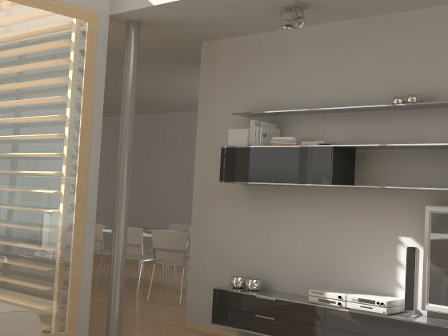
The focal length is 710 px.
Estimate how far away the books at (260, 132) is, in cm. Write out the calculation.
Edges: (257, 120), (257, 145)
True size ≈ 21.8 cm
Apparent size = 145 - 120 = 25 px
Depth = focal length * true size / apparent size = 710 * 21.8 / 25 = 619.1 cm
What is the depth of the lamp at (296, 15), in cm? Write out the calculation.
Edges: (295, 2), (295, 29)
True size ≈ 20.4 cm
Apparent size = 29 - 2 = 27 px
Depth = focal length * true size / apparent size = 710 * 20.4 / 27 = 536.4 cm
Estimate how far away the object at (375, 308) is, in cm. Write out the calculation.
Edges: (346, 307), (404, 310)
True size ≈ 42.6 cm
Apparent size = sqrt((404 - 346)^2 + (310 - 307)^2) = 58 px
Depth = focal length * true size / apparent size = 710 * 42.6 / 58 = 521.5 cm
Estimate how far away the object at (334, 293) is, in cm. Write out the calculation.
Edges: (308, 294), (354, 293)
True size ≈ 34.9 cm
Apparent size = sqrt((354 - 308)^2 + (294 - 293)^2) = 46 px
Depth = focal length * true size / apparent size = 710 * 34.9 / 46 = 538.7 cm
